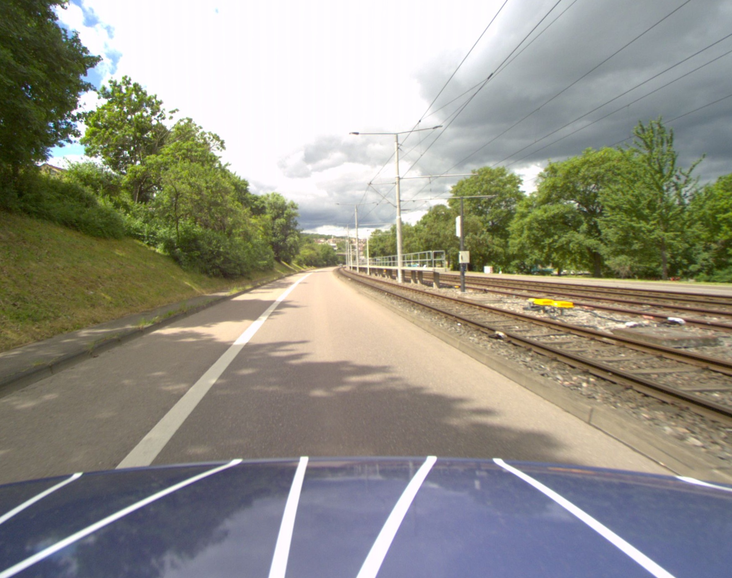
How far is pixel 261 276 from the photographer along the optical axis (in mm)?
37813

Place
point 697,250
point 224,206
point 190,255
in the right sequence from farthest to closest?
point 697,250 → point 224,206 → point 190,255

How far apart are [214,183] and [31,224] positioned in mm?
11273

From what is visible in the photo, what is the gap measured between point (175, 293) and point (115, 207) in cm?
1348

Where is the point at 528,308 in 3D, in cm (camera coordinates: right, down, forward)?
(484, 57, 1283)

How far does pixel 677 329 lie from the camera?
9.04 meters

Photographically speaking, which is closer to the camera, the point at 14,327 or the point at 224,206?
the point at 14,327

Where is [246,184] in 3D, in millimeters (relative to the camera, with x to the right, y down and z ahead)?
(-22040, -18991, 64761)

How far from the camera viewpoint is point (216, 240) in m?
23.5

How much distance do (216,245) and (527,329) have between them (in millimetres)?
19708

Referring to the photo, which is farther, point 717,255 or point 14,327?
point 717,255

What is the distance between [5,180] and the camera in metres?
13.1

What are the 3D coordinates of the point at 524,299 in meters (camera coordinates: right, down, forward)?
(5.53, 0.35, 14.97)

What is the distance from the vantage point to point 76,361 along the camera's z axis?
18.2ft

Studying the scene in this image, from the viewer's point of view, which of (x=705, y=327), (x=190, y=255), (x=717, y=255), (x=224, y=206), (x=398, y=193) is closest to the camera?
(x=705, y=327)

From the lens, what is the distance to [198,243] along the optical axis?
20652mm

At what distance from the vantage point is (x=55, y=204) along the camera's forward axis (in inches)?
640

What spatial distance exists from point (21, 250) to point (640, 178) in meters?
38.9

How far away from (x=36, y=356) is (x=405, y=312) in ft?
29.5

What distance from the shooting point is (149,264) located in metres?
17.0

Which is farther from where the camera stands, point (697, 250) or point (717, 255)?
point (717, 255)

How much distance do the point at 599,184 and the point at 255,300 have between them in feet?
122

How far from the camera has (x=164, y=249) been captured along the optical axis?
2115cm
